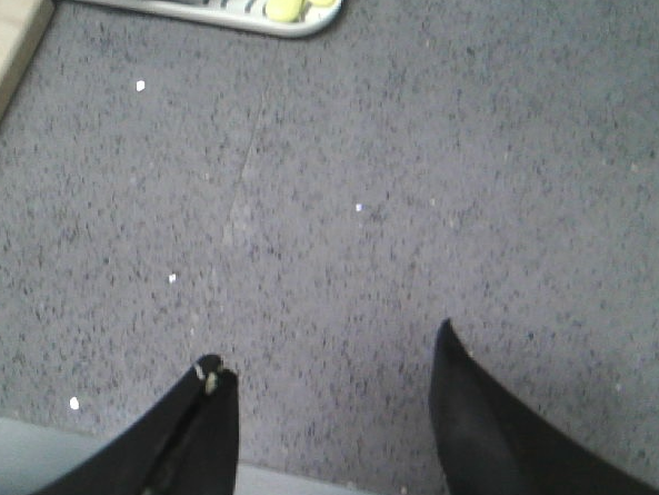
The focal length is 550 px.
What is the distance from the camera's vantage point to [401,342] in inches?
11.34

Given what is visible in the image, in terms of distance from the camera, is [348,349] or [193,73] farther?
[193,73]

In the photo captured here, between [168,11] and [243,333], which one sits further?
[168,11]

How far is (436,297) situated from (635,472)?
0.123 m

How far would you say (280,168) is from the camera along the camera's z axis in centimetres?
32.3

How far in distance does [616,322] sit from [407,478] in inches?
5.36

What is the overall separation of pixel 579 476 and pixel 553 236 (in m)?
0.260

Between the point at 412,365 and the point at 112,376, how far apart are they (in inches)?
6.09

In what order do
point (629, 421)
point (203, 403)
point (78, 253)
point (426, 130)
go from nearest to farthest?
1. point (203, 403)
2. point (629, 421)
3. point (78, 253)
4. point (426, 130)

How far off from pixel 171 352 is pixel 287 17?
21.9cm

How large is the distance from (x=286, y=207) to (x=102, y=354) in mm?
125

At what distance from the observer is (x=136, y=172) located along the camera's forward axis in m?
0.323

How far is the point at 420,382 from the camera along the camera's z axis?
0.922 ft

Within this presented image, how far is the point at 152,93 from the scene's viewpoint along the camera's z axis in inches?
13.42

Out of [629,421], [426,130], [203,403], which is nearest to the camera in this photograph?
[203,403]

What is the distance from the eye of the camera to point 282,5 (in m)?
0.355

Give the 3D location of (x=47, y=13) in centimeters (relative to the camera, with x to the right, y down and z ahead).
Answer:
(-18.5, -15.3, 35.7)

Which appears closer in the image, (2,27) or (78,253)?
(78,253)

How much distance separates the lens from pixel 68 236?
1.016ft

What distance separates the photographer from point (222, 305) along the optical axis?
0.968 ft

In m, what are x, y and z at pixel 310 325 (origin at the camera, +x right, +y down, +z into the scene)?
(-0.010, 0.041, 0.291)

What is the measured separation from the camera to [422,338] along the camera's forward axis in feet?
0.946

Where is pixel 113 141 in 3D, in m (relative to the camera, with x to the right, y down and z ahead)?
(-0.130, -0.064, 0.330)
